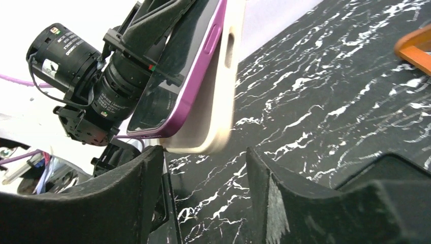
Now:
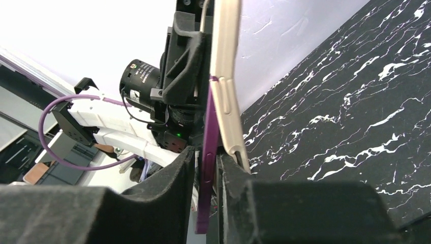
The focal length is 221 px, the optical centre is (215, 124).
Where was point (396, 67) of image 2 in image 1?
[304, 81]
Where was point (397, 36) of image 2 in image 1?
[305, 58]
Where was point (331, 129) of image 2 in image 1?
[255, 130]
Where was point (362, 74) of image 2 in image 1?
[280, 85]
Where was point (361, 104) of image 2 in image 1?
[279, 109]
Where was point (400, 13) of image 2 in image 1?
[306, 41]
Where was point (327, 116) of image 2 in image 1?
[252, 118]
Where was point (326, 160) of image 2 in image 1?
hidden
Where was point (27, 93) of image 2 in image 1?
out of view
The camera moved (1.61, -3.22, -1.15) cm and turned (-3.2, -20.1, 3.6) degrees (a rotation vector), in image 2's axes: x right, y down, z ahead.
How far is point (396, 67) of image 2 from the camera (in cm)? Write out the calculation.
In image 1: (304, 81)
Lens distortion: small
With the camera's turn undone = (304, 81) rotated by (3.2, 20.1, -3.6) degrees = (412, 46)
Disparity in y = 46 - 67 = -21 px
Pixels from centre = 46 - 124 = -78 px
Depth = (focal length * move down - pixels from centre * move ahead) / disparity = (221 * (-3.22) - (-78) * (-1.15)) / (-21) = (-711.62 - 89.7) / (-21) = -801.32 / (-21) = 38.2 cm
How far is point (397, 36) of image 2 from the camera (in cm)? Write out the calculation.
In image 1: (305, 58)
Lens distortion: small
With the camera's turn undone = (305, 58) rotated by (3.2, 20.1, -3.6) degrees = (413, 16)
Disparity in y = 16 - 36 = -20 px
Pixels from centre = 16 - 124 = -108 px
Depth = (focal length * move down - pixels from centre * move ahead) / disparity = (221 * (-3.22) - (-108) * (-1.15)) / (-20) = (-711.62 - 124.2) / (-20) = -835.82 / (-20) = 41.8 cm
